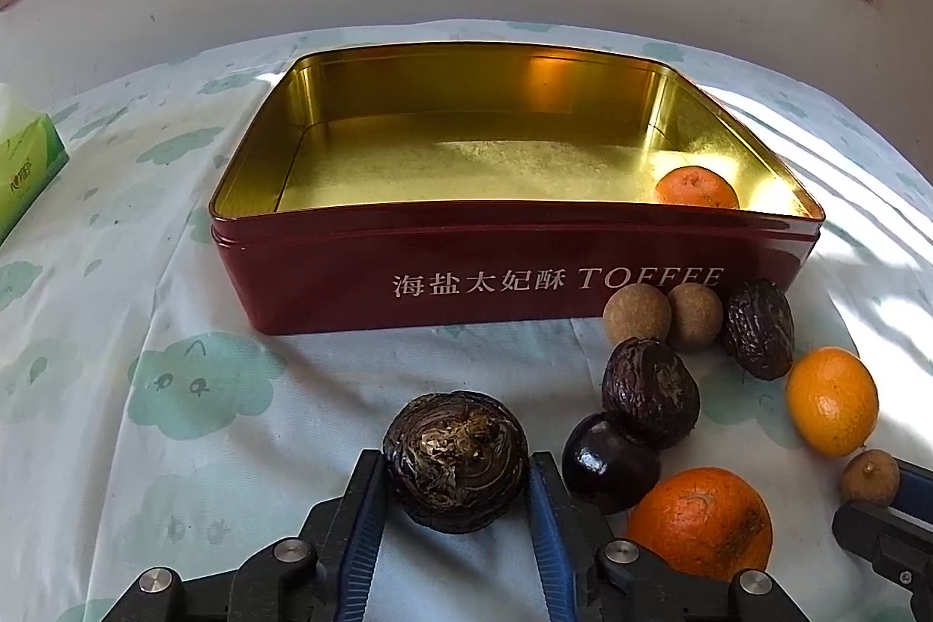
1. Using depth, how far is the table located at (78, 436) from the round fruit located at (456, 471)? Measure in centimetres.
14.3 centimetres
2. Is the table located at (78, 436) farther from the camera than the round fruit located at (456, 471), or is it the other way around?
the table
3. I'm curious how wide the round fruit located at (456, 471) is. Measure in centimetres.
3.5 centimetres
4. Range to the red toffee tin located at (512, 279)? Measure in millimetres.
146 millimetres
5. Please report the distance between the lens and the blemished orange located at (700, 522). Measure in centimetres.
8.6 centimetres
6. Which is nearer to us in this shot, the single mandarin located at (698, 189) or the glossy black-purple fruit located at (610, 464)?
the glossy black-purple fruit
